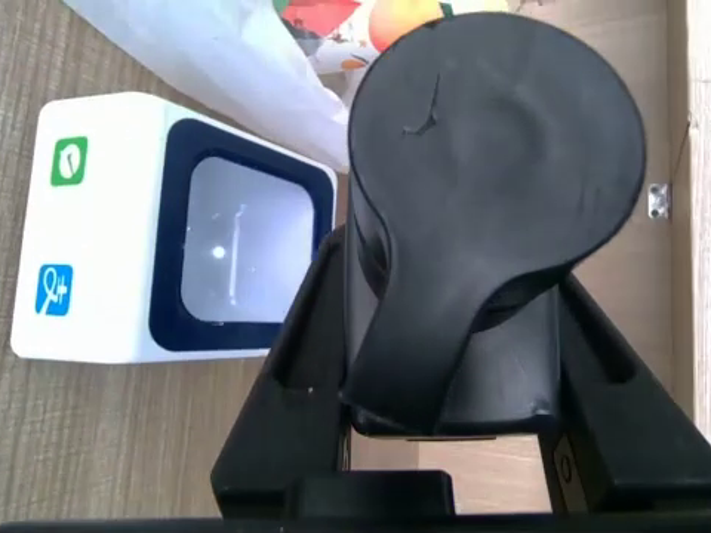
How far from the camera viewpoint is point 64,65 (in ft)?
0.645

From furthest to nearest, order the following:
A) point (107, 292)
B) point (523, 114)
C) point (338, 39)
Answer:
1. point (338, 39)
2. point (107, 292)
3. point (523, 114)

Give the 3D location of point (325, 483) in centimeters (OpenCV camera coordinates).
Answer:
(-0.4, 2.9, 6.4)

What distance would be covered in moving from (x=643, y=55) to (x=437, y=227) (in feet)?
1.409

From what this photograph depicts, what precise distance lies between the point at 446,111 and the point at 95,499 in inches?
8.86

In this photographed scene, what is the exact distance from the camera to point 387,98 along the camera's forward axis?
0.061 m

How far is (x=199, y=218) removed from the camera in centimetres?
18.5

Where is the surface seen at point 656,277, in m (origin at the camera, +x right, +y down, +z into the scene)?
(0.237, 0.009, 0.362)

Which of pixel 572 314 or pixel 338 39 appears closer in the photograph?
pixel 572 314

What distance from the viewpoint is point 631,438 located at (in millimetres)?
70

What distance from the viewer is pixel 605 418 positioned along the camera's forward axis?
7.4cm

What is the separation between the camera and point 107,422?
8.37 inches

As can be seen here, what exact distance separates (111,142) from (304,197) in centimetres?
8.5

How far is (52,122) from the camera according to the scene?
7.14 inches

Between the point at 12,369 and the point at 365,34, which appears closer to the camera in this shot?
the point at 12,369

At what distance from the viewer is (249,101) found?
210 mm

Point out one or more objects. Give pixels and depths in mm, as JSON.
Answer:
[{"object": "dark round container", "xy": [498, 148], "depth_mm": 58}]

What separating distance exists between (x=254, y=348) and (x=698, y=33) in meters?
0.320
